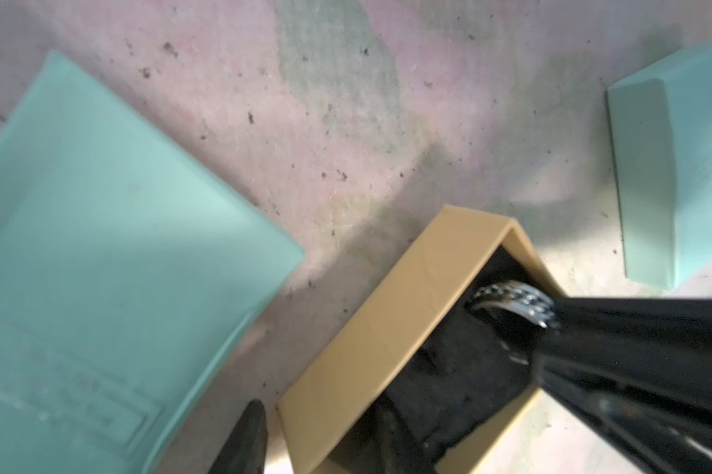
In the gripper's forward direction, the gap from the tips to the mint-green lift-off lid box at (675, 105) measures 0.05 meters.
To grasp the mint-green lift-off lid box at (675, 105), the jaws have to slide right.
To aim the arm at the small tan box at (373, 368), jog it 0.01 meters right and 0.02 meters up.
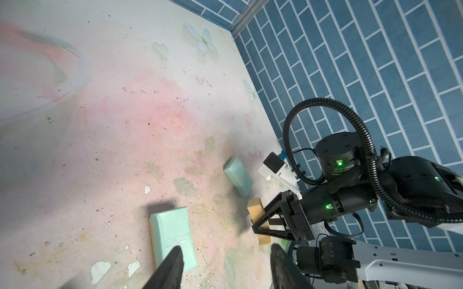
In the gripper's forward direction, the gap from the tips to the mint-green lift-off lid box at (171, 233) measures 0.09 meters.
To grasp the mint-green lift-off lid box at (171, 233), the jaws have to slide left.
